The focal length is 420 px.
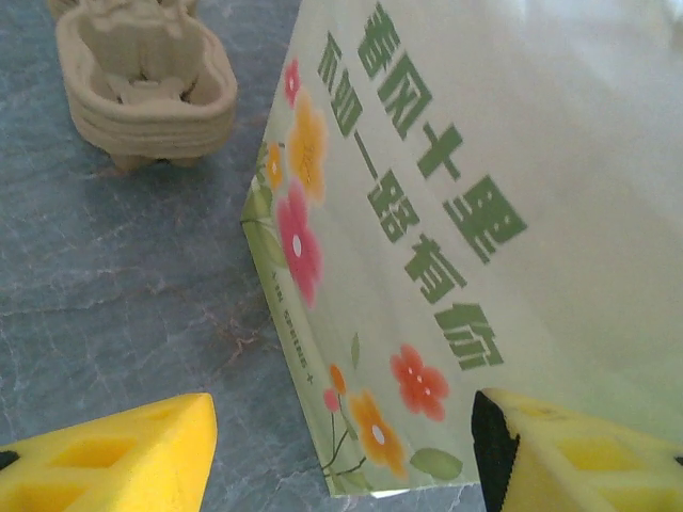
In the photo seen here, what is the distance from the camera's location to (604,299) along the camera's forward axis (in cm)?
8.6

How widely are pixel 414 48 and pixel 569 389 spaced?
9.8 cm

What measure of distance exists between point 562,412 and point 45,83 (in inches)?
16.10

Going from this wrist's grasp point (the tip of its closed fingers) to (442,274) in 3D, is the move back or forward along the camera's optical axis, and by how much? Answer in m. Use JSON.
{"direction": "forward", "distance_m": 0.034}

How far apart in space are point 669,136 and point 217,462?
259 mm

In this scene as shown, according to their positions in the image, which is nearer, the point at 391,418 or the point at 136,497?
the point at 136,497

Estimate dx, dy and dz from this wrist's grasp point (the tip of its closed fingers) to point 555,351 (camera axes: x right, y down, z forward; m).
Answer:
(0.050, -0.013, 0.004)

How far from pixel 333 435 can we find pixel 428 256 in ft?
0.501

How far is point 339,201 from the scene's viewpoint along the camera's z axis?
0.176 metres

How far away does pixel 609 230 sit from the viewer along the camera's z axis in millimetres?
82

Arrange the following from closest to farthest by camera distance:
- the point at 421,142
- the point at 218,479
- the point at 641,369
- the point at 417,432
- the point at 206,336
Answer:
the point at 641,369 < the point at 421,142 < the point at 417,432 < the point at 218,479 < the point at 206,336

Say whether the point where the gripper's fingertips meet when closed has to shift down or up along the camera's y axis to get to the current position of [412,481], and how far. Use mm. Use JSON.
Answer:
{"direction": "down", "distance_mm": 59}

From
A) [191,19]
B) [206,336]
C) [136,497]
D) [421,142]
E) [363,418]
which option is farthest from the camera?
[191,19]

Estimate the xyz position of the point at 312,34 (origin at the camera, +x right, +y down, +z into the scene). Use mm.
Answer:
(-10, -93, 174)

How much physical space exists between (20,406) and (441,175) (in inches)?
9.83

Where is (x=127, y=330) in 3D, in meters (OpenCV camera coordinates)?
(-0.132, 0.046, 0.264)

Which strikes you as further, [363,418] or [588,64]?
[363,418]

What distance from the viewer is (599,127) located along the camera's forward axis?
78mm

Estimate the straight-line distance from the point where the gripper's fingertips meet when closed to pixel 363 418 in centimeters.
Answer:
11.4

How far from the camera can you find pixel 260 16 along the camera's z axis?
1.588ft

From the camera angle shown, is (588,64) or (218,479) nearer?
(588,64)

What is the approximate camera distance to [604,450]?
69mm

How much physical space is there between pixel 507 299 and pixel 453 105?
5.2cm

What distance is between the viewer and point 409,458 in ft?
0.558

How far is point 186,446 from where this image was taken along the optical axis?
0.259 ft

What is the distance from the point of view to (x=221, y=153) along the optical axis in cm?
36.2

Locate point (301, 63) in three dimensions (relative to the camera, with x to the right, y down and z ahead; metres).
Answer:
(-0.016, -0.087, 0.187)
